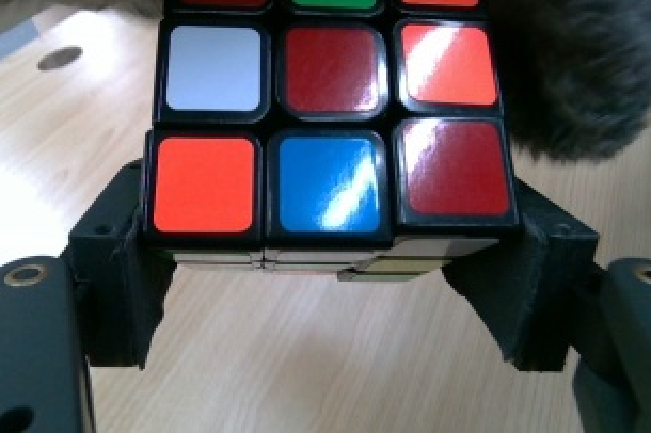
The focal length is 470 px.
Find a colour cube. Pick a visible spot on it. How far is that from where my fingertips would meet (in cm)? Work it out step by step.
Where the fingertips would meet: pixel (299, 210), depth: about 11.4 cm
Colour cube: pixel (327, 165), depth: about 7.6 cm
Ahead = object depth - fingertip depth = 7.6 - 11.4 = -3.8 cm
Right of the fingertips: about 0.1 cm
Down from the fingertips: about -1.0 cm
Distance = sqrt(ahead^2 + right^2 + down^2) = sqrt((-3.8)^2 + 0.1^2 + (-1.0)^2) = 3.9 cm
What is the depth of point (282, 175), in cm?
7.5
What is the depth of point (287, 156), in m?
0.08
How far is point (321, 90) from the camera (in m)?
0.08
